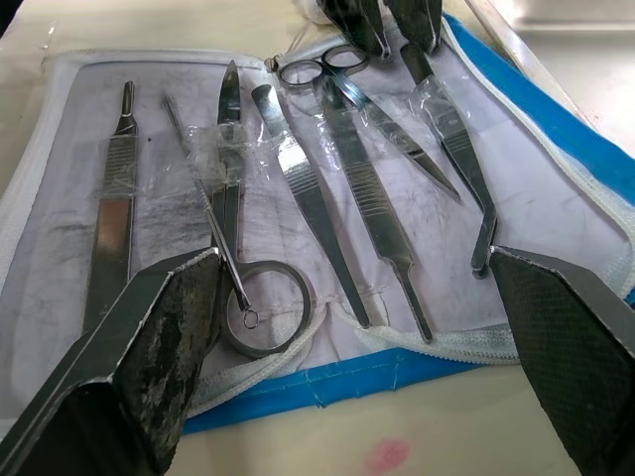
* **range to the point at x=366, y=433 (mm):** 84
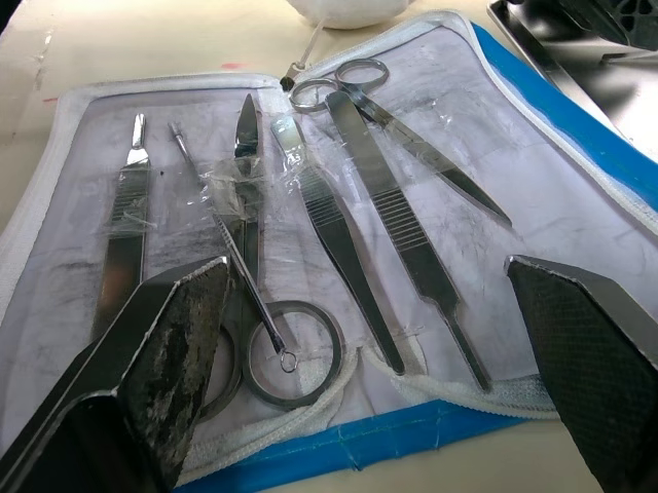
* **range to the point at x=33, y=259 (mm):** 108
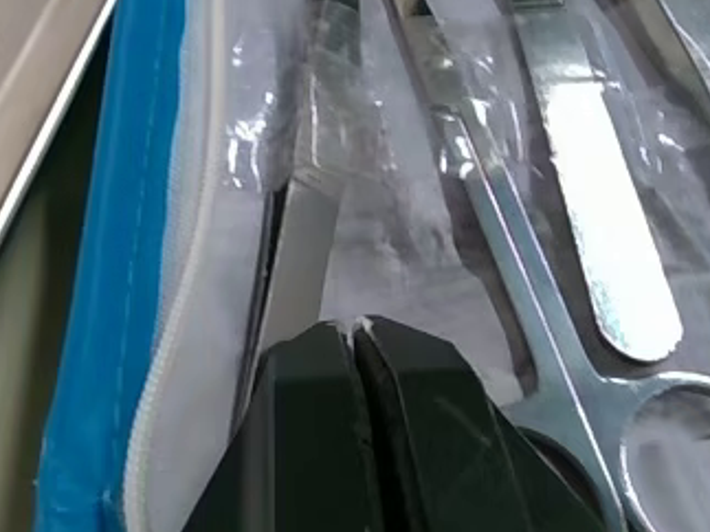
* **range to the point at x=143, y=427 (mm):** 89
